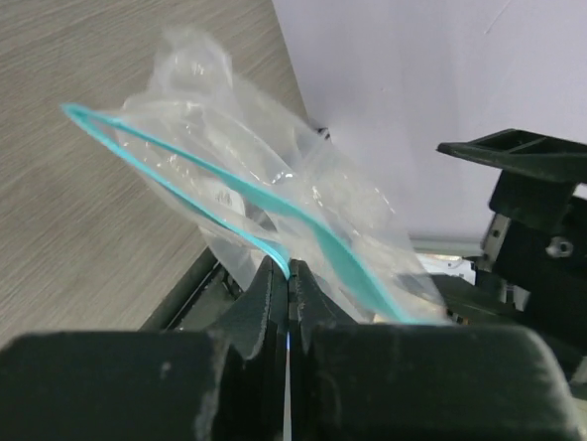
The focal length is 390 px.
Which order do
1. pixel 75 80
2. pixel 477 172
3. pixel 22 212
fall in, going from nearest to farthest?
pixel 22 212 → pixel 75 80 → pixel 477 172

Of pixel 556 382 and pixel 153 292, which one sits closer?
pixel 556 382

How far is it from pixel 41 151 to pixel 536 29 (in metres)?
0.63

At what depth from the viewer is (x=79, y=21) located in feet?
1.17

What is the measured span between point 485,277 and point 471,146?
0.12 metres

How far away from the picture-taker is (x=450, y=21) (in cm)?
57.1

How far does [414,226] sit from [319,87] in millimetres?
384

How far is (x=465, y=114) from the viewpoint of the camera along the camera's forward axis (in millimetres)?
661

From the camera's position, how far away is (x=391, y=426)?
30 millimetres

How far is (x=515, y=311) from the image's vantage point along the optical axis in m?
0.27

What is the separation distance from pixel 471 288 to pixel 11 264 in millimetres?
361

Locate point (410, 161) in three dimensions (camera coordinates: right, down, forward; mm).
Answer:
(233, -117, 769)

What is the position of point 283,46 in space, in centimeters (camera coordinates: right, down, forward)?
(-1.8, -29.5, 65.5)

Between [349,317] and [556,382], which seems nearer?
[556,382]

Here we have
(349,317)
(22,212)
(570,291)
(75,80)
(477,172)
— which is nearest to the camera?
(349,317)

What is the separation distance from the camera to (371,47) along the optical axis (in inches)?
25.29

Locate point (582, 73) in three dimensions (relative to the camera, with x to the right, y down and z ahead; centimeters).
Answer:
(41.9, -21.2, 55.4)

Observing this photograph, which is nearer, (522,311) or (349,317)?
(349,317)

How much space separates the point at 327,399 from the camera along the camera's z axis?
0.03 meters

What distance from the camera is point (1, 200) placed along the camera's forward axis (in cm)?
30.9

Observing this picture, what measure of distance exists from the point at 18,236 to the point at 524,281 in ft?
1.30

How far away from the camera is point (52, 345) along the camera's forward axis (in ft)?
0.11

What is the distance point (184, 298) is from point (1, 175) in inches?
9.90
